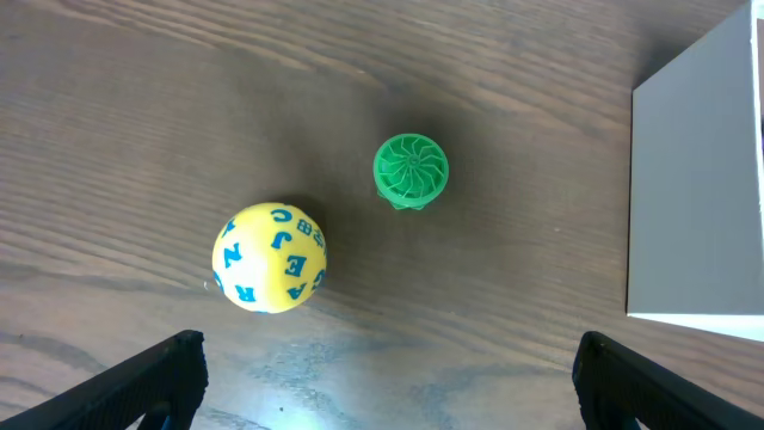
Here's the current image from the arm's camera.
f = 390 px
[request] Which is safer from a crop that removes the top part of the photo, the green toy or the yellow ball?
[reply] the yellow ball
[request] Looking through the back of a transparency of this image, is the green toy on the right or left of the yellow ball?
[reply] left
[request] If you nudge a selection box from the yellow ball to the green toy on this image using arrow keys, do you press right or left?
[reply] right
